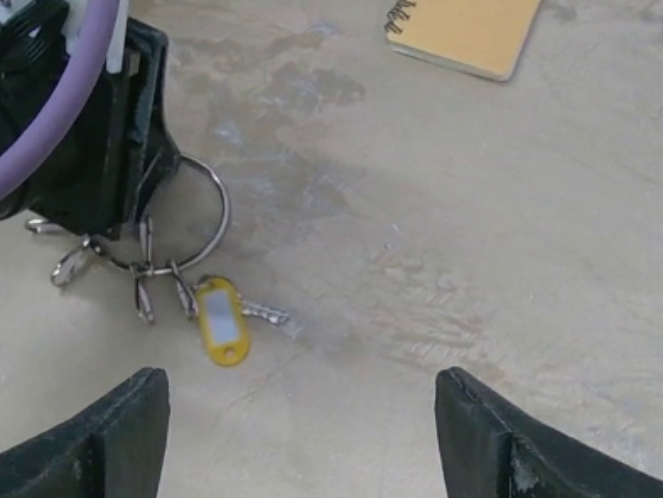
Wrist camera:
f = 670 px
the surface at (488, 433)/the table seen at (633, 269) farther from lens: The table seen at (633, 269).
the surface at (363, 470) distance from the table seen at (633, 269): 0.185 m.
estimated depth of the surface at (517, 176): 0.395 m.
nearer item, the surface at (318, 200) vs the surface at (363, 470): The surface at (363, 470).
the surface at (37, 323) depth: 0.347 m.
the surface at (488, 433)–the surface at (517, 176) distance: 0.309 m.
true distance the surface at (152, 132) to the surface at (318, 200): 0.101 m.
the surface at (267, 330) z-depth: 0.347 m.
